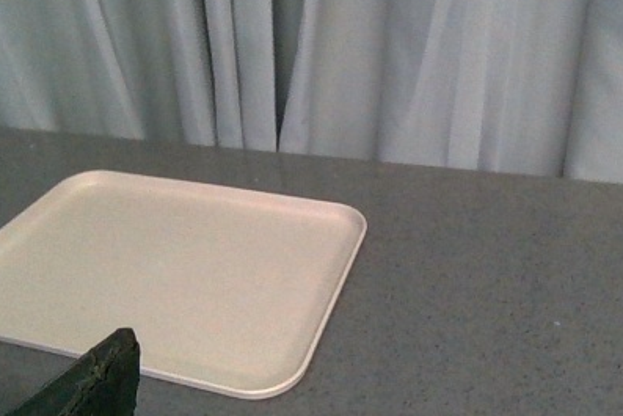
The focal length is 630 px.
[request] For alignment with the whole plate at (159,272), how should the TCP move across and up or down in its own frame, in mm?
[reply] 162 left, then 229 down
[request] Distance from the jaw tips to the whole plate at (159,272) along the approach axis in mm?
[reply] 338
